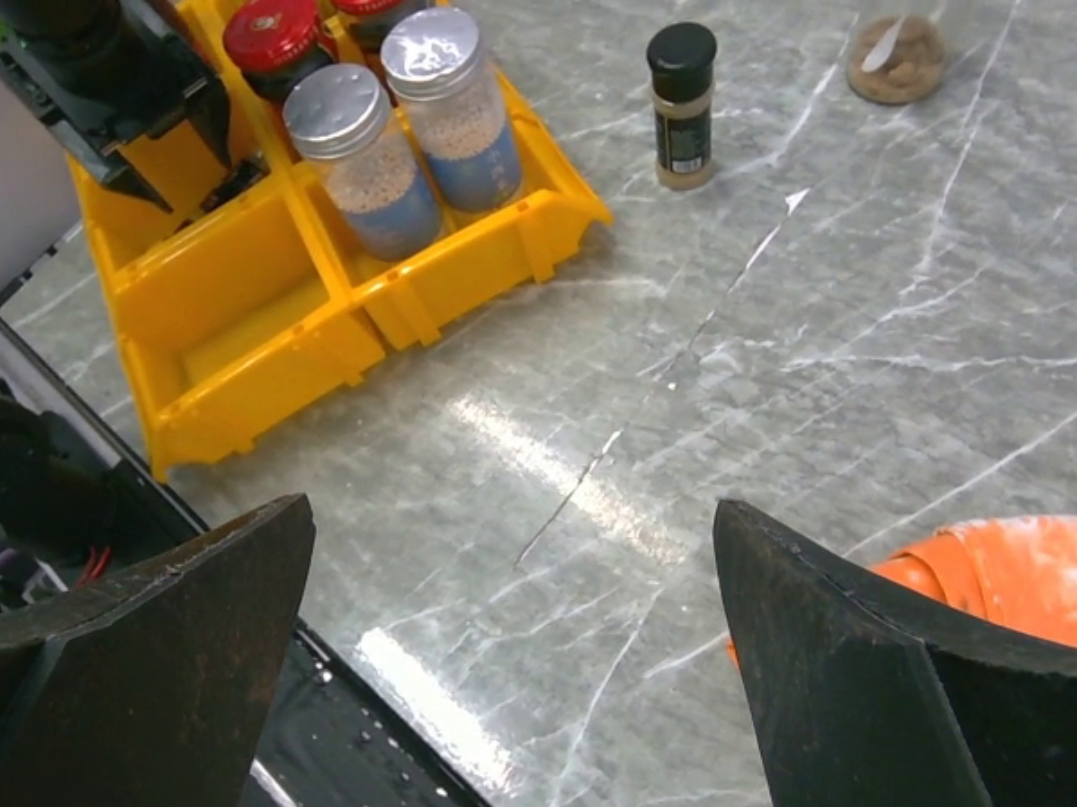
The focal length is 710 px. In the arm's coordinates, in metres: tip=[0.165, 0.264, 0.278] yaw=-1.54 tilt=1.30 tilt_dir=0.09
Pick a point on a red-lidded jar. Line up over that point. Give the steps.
Red-lidded jar: at (277, 44)
Spot straight below the gripper: (637, 652)
Gap right in the picture ≈ -0.189 m
Gap up in the picture ≈ 0.352 m
Picture right, in the arm's axes = (cos(yaw), sin(yaw)) = (cos(-1.54), sin(-1.54)) = (0.031, -1.000)
Picture up, in the arm's axes = (-sin(yaw), cos(yaw)) = (1.000, 0.031)
Move = gap right × picture right + gap up × picture up = -0.189 × (0.031, -1.000) + 0.352 × (1.000, 0.031) = (0.346, 0.200) m
Target = tip + move = (0.165, 0.264) + (0.346, 0.200) = (0.511, 0.464) m
Length of the move = √(0.346² + 0.200²) = 0.400 m
Lined up before the move (within 0.02 m)? 0.400 ≥ 0.02, so no
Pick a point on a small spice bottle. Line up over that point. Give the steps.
Small spice bottle: at (682, 53)
Spot straight below the gripper: (637, 652)
Gap right in the picture ≈ 0.056 m
Gap up in the picture ≈ 0.322 m
Picture right, in the arm's axes = (cos(yaw), sin(yaw)) = (cos(-1.54), sin(-1.54)) = (0.031, -1.000)
Picture up, in the arm's axes = (-sin(yaw), cos(yaw)) = (1.000, 0.031)
Move = gap right × picture right + gap up × picture up = 0.056 × (0.031, -1.000) + 0.322 × (1.000, 0.031) = (0.324, -0.046) m
Target = tip + move = (0.165, 0.264) + (0.324, -0.046) = (0.489, 0.218) m
Length of the move = √(0.324² + (-0.046)²) = 0.327 m
Lined up before the move (within 0.02 m)? 0.327 ≥ 0.02, so no
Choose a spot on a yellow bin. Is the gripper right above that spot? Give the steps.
Yellow bin: at (250, 310)
Spot straight below the gripper: (637, 652)
Gap right in the picture ≈ -0.272 m
Gap up in the picture ≈ 0.249 m
Picture right, in the arm's axes = (cos(yaw), sin(yaw)) = (cos(-1.54), sin(-1.54)) = (0.031, -1.000)
Picture up, in the arm's axes = (-sin(yaw), cos(yaw)) = (1.000, 0.031)
Move = gap right × picture right + gap up × picture up = -0.272 × (0.031, -1.000) + 0.249 × (1.000, 0.031) = (0.241, 0.280) m
Target = tip + move = (0.165, 0.264) + (0.241, 0.280) = (0.406, 0.544) m
Length of the move = √(0.241² + 0.280²) = 0.369 m
Lined up (within 0.02 m)? 0.369 ≥ 0.02, so no
